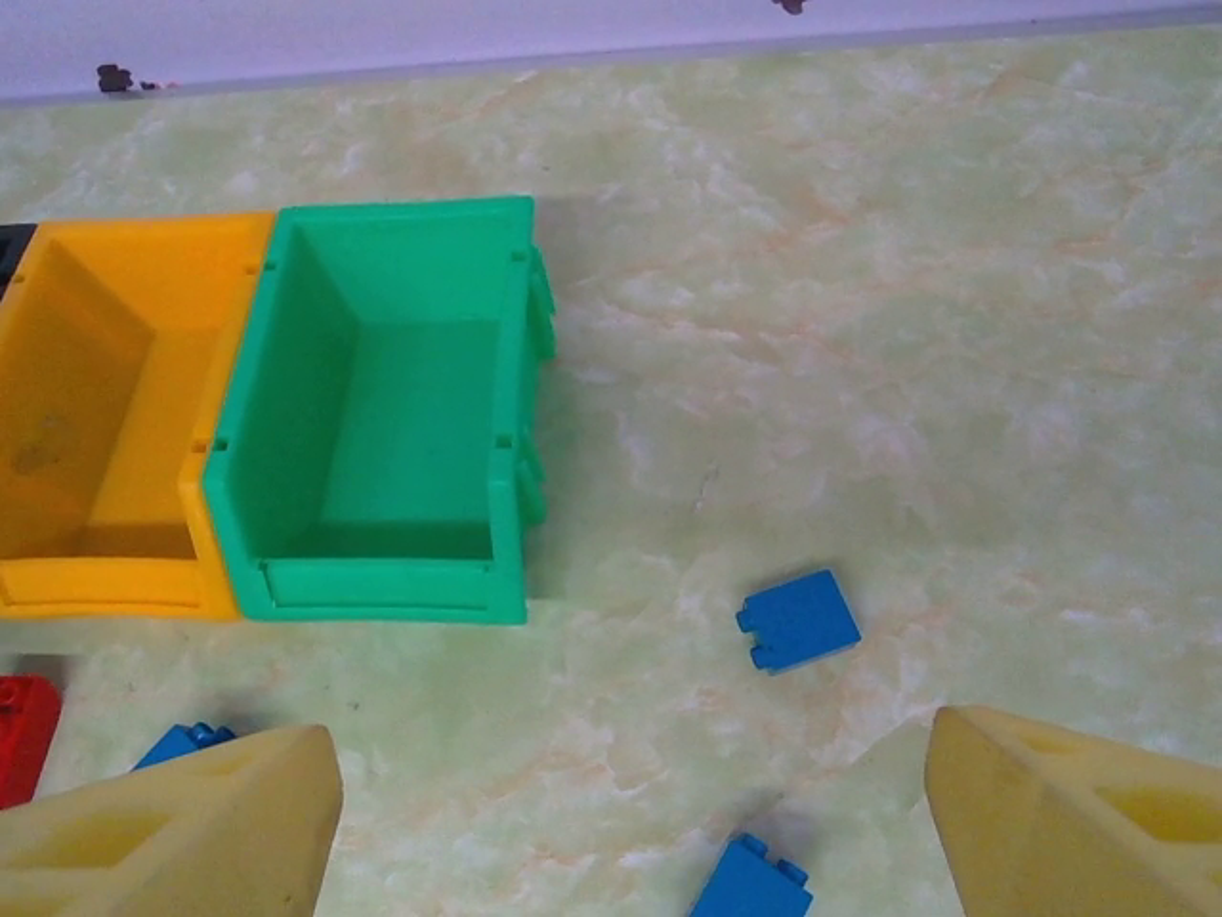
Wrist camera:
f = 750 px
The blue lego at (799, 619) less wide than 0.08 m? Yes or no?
yes
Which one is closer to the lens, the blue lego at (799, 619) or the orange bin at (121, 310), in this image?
the blue lego
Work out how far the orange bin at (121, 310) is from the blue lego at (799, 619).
14.8 in
